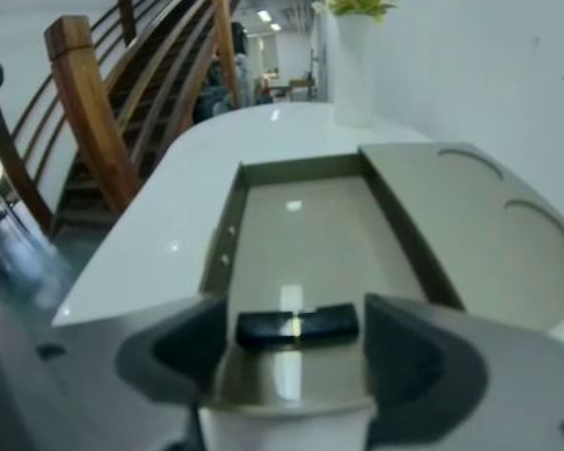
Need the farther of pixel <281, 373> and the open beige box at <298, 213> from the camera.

The more distant is the open beige box at <298, 213>.

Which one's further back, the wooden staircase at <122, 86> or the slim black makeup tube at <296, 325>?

The wooden staircase is further away.

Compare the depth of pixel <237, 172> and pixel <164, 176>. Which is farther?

My answer is pixel <164, 176>.

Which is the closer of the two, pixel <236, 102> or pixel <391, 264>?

Pixel <391, 264> is nearer.

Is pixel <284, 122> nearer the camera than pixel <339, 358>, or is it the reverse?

That's pixel <339, 358>.

